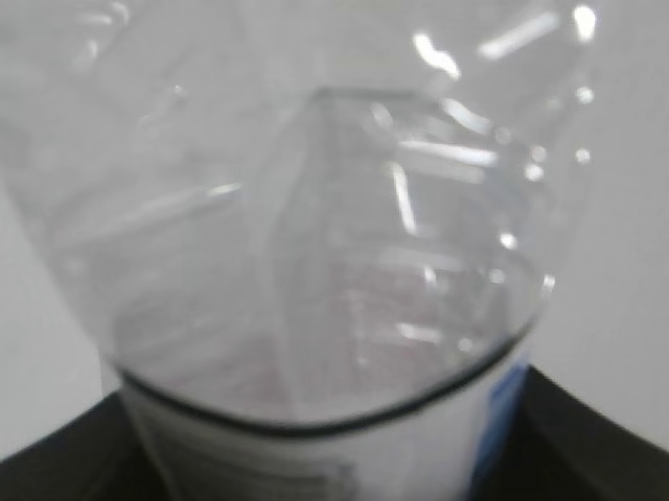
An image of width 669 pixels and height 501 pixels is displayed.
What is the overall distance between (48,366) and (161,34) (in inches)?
8.16

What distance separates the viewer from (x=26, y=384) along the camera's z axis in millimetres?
282

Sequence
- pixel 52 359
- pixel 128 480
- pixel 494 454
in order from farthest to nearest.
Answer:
pixel 52 359 > pixel 494 454 > pixel 128 480

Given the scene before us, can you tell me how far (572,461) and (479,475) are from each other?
0.111 feet

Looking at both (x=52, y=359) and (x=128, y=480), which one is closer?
(x=128, y=480)

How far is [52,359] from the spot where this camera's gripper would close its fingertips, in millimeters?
254

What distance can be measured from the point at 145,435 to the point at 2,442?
0.805 feet

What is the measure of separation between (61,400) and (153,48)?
21.9cm

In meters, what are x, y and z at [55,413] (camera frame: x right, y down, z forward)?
(-0.166, 0.108, 0.306)

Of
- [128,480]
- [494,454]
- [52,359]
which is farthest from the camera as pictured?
[52,359]

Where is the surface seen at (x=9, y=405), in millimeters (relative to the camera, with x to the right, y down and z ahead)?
(-169, 91, 268)

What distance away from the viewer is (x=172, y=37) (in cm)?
30.9

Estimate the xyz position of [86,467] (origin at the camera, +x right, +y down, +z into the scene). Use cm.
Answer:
(-3.2, 3.0, 6.6)

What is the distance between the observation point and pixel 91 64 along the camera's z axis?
0.307 meters

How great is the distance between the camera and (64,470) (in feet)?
0.213

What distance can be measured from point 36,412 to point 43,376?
20 mm

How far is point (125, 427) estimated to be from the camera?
0.076m

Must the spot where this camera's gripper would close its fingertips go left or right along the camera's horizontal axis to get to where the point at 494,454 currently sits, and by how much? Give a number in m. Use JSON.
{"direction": "right", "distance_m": 0.028}

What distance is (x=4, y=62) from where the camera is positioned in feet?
0.982

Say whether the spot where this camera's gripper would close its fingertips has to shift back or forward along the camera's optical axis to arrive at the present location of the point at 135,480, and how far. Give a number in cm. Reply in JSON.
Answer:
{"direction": "back", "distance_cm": 5.3}

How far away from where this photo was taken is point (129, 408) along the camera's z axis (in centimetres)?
8.1

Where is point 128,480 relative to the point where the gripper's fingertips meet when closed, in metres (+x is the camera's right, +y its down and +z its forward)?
(-0.026, 0.007, -0.055)

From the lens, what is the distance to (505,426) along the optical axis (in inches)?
3.27

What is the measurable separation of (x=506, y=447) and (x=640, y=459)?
0.82 inches

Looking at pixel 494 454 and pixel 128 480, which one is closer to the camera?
pixel 128 480

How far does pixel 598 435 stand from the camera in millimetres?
73
